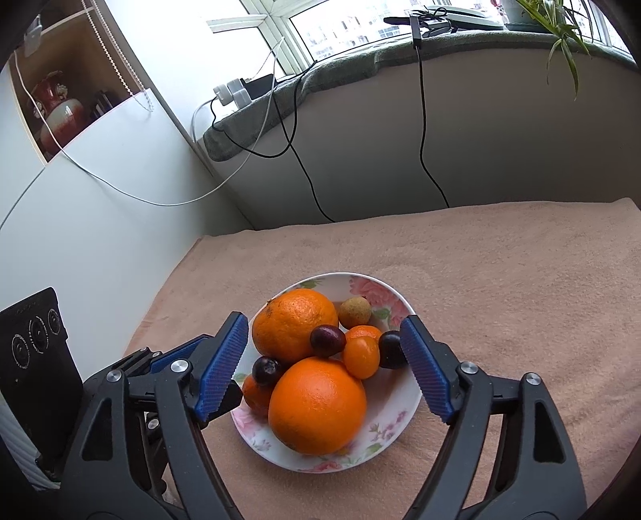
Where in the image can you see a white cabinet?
[80,224]

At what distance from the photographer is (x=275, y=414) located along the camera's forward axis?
12.7cm

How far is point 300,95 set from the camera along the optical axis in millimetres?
340

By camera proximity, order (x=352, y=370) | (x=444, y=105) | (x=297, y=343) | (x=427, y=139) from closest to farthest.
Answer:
(x=352, y=370), (x=297, y=343), (x=444, y=105), (x=427, y=139)

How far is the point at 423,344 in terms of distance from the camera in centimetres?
8.6

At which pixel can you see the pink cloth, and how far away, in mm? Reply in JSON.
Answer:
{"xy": [521, 288], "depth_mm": 164}

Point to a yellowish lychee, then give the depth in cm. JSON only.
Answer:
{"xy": [355, 312], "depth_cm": 19.0}

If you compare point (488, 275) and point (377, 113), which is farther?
point (377, 113)

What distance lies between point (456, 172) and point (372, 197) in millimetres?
163

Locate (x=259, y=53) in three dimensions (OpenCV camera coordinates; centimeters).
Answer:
(-26.6, -84.0, 76.4)

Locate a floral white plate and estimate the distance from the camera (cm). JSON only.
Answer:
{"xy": [395, 416], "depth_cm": 13.1}

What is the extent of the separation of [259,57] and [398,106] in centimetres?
84.7

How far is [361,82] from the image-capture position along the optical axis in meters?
0.298

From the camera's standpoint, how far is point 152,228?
1.444ft

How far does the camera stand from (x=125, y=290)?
14.86 inches

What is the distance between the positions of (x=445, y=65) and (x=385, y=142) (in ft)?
0.530

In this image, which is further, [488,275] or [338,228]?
[338,228]

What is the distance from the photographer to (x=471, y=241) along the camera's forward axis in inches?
8.77

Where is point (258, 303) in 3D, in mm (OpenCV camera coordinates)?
(-81, 66, 306)

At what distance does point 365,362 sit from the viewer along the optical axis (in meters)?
0.145

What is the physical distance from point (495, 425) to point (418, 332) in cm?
12.1
